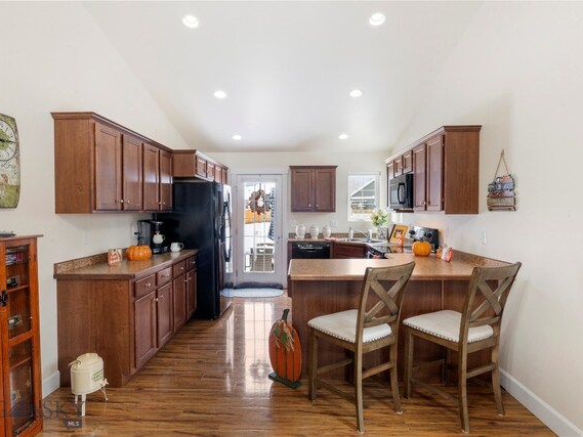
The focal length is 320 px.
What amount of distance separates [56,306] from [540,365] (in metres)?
3.68

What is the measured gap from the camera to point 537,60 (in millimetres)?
2303

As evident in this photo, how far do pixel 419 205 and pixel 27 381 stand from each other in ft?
12.2

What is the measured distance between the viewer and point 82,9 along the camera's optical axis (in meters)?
2.90

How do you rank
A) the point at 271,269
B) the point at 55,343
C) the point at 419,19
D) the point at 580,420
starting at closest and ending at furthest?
the point at 580,420 → the point at 55,343 → the point at 419,19 → the point at 271,269

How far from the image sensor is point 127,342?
8.57 ft

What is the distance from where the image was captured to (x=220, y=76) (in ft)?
12.4

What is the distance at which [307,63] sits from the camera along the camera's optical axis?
11.9 feet

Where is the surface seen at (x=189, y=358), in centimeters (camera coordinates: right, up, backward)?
(-100, -137, -314)

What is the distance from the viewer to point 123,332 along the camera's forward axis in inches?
103

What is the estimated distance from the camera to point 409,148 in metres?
3.82

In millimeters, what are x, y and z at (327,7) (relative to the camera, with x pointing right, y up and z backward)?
(330, 1944, -2973)

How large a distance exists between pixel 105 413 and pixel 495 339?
9.26ft

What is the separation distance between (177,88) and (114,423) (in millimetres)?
3550

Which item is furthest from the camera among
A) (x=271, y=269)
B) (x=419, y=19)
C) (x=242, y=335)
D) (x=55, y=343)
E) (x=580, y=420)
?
(x=271, y=269)

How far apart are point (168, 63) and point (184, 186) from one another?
1.44 meters

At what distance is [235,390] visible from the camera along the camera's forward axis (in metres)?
2.58

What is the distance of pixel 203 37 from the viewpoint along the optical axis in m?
3.26

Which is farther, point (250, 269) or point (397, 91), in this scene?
point (250, 269)

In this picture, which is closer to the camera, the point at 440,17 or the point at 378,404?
the point at 378,404

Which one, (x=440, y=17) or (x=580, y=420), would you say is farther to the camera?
(x=440, y=17)

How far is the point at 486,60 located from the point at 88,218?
3942mm

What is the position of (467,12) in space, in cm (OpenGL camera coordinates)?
(165, 193, -303)
